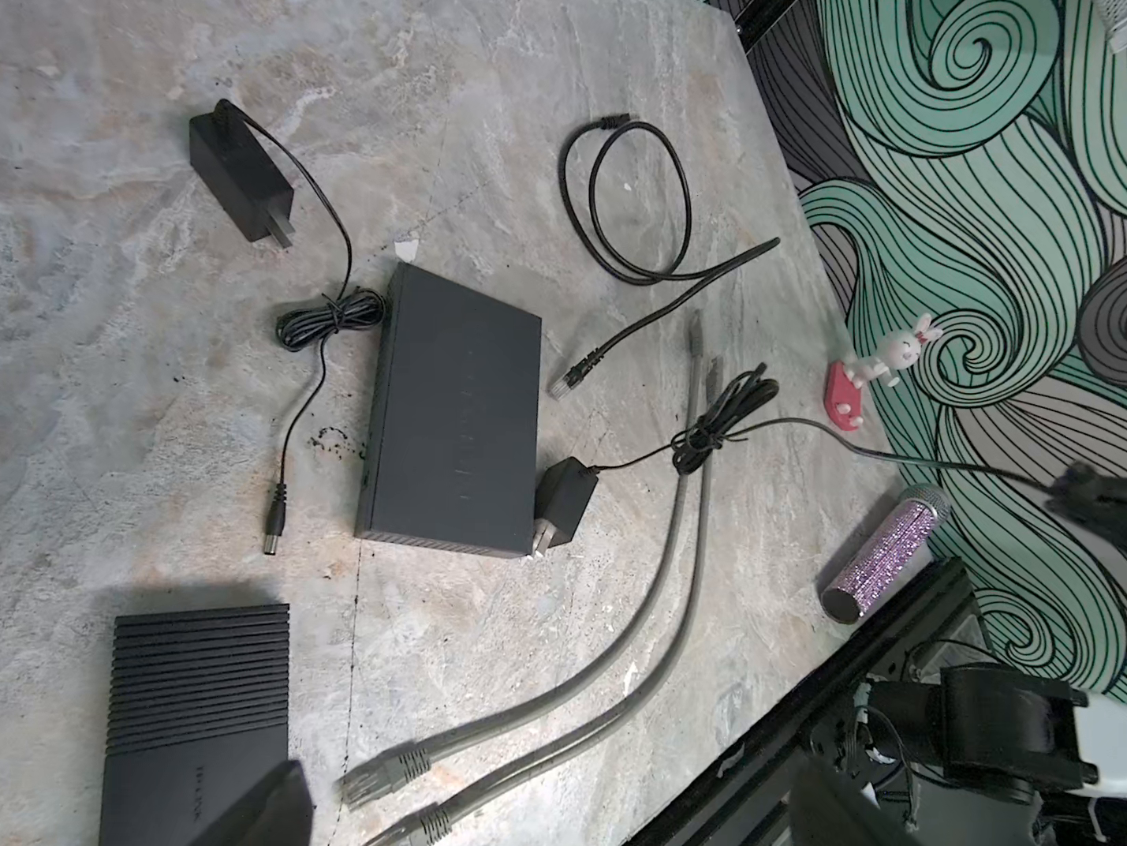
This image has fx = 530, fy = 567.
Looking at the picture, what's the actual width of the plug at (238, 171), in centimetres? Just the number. 3.8
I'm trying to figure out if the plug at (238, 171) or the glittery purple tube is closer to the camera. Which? plug
